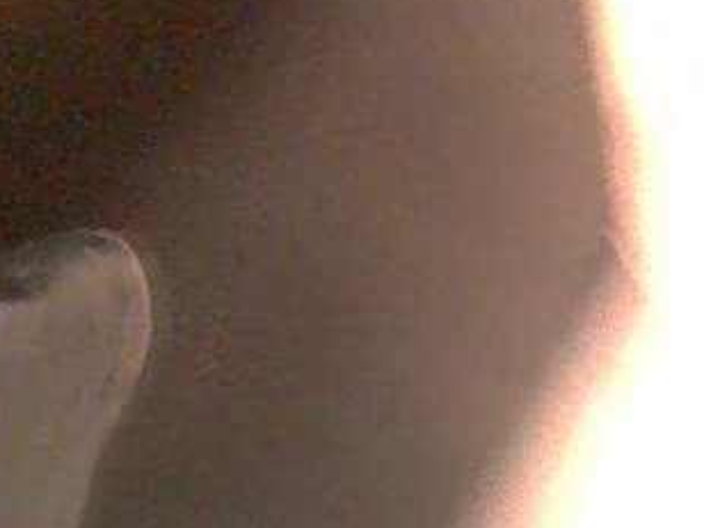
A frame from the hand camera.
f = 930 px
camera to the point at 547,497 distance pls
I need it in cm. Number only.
85.9
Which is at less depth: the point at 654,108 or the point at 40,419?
point at 40,419
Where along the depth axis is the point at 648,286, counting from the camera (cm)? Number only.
95.5
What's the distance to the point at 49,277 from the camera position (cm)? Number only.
8.4
